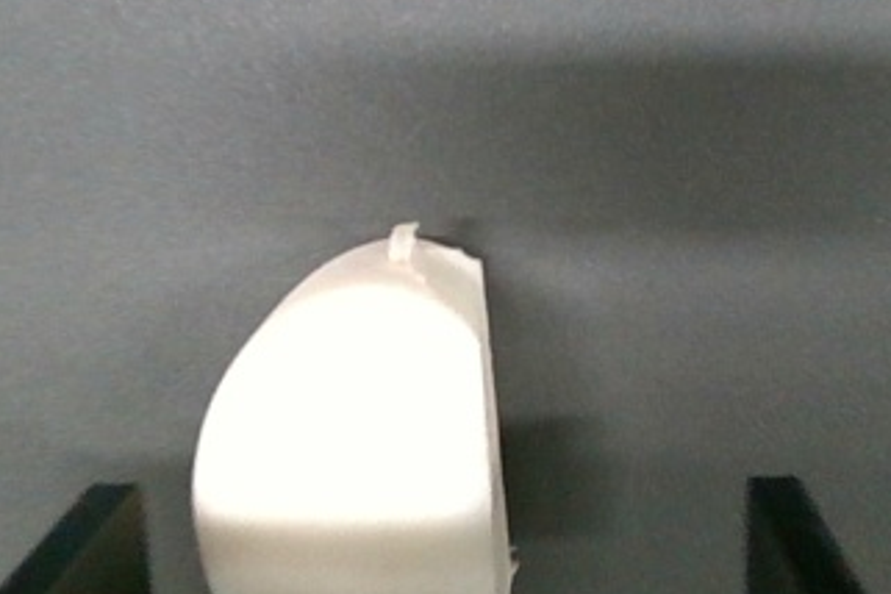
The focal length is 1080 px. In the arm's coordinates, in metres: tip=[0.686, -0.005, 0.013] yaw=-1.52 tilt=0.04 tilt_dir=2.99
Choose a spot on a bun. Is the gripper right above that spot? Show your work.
Bun: at (351, 512)
Spot straight below the gripper: (451, 554)
Gap right in the image ≈ -0.010 m
Gap up in the image ≈ 0.019 m
Image right, in the arm's axes = (cos(yaw), sin(yaw)) = (cos(-1.52), sin(-1.52)) = (0.051, -0.999)
Image up, in the arm's axes = (-sin(yaw), cos(yaw)) = (0.999, 0.051)
Move = gap right * image right + gap up * image up = -0.010 * (0.051, -0.999) + 0.019 * (0.999, 0.051) = (0.018, 0.011) m
Target = tip + move = (0.686, -0.005) + (0.018, 0.011) = (0.704, 0.006) m
Distance to move = sqrt(0.018^2 + 0.011^2) = 0.021 m
Lined up (within 0.02 m)? 0.021 >= 0.02, so no
